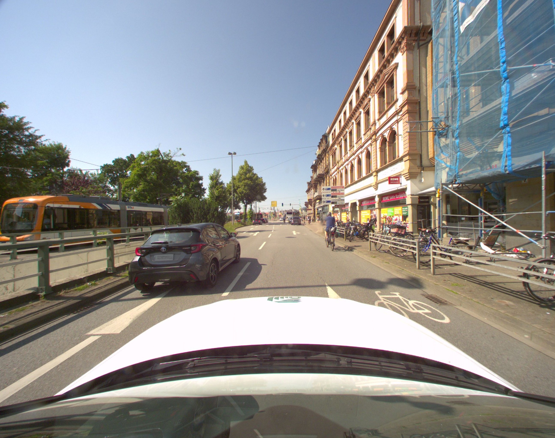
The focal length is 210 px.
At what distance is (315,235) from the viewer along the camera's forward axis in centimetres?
1756

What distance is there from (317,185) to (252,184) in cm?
1739

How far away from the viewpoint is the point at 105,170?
5735 centimetres

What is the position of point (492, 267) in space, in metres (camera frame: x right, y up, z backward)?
(5.53, -1.29, -5.44)

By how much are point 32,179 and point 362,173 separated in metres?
30.1

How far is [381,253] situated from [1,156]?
2747 centimetres

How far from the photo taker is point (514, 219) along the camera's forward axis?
287 inches

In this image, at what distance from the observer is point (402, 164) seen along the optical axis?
46.0 ft

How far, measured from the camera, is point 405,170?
13213 mm

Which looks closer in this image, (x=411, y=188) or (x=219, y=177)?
(x=411, y=188)

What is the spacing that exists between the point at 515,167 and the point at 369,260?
455 centimetres

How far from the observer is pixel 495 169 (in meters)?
6.05

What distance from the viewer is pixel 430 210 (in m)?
13.3

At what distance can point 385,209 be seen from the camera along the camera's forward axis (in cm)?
1691

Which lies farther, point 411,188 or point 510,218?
point 411,188

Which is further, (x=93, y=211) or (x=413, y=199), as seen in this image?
(x=93, y=211)

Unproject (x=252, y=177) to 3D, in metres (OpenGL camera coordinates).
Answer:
(-6.06, 8.59, -44.40)

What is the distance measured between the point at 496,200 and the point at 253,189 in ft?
126

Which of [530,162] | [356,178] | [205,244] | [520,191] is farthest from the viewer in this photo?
[356,178]

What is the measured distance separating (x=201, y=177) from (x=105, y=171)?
31.5 metres

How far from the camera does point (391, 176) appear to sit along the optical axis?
15170 mm

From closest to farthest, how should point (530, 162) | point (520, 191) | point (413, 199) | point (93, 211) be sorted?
point (530, 162), point (520, 191), point (413, 199), point (93, 211)

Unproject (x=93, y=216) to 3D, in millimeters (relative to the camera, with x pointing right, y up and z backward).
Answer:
(-15016, 102, -16609)
